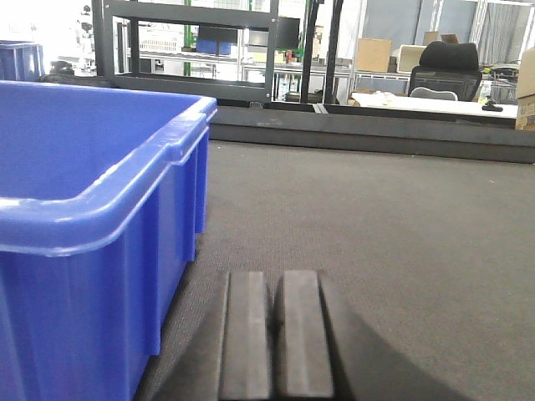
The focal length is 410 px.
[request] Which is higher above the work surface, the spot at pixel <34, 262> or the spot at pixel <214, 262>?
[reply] the spot at pixel <34, 262>
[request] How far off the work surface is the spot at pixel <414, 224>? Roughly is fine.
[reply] 0 cm
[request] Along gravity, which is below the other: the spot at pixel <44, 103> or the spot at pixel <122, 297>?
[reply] the spot at pixel <122, 297>
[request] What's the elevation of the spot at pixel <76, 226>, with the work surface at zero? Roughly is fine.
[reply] 17 cm
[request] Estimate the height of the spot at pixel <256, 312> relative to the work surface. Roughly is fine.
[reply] 18 cm
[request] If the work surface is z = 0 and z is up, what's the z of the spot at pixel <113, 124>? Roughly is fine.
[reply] 14 cm
